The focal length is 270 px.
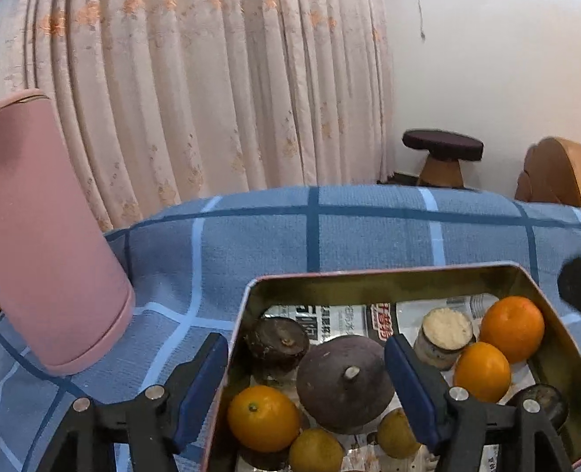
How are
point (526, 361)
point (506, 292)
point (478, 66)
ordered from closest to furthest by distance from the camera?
point (526, 361), point (506, 292), point (478, 66)

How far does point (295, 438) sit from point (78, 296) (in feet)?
0.628

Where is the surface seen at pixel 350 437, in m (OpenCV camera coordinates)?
(0.031, 0.107, 0.114)

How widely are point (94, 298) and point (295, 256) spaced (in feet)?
0.578

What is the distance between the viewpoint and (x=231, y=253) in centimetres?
23.1

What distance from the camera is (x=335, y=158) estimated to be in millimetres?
1621

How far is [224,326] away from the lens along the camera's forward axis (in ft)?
0.666

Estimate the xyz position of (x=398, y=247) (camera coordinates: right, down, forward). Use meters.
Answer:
(0.087, 0.008, 0.208)

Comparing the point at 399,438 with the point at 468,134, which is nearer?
the point at 399,438

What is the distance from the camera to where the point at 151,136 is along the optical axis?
756 mm

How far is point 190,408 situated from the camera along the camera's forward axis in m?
0.067

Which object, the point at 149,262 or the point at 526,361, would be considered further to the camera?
the point at 149,262

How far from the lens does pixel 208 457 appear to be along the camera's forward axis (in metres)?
0.079

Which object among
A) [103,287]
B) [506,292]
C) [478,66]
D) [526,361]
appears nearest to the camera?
[526,361]

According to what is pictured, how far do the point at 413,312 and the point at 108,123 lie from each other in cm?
87.3

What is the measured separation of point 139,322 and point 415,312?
23.0 centimetres

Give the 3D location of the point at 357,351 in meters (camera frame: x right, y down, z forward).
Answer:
(0.031, 0.053, 0.116)

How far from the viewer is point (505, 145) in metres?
1.676

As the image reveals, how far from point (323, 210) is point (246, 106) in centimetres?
99.7

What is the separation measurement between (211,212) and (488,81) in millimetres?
2426

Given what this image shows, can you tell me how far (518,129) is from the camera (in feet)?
5.026

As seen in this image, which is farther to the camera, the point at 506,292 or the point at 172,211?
the point at 172,211

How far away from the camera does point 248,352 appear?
14.9cm
